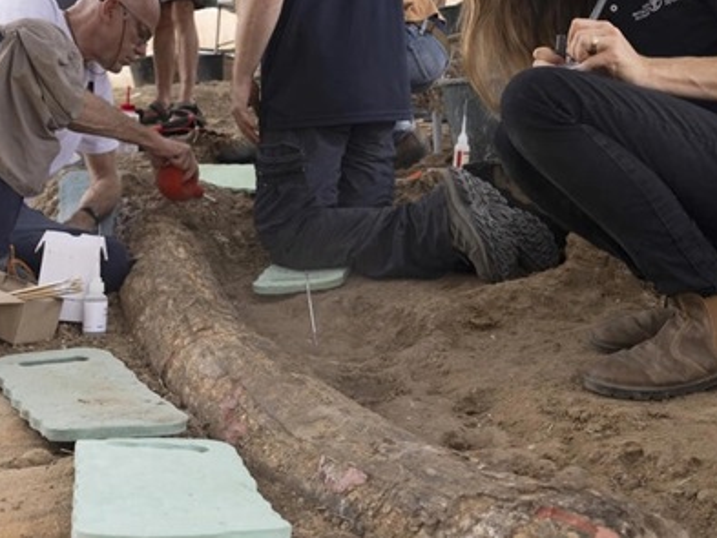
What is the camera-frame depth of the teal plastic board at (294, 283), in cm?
362.5
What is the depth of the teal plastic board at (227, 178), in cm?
477.5
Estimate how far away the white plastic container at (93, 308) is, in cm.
324.0
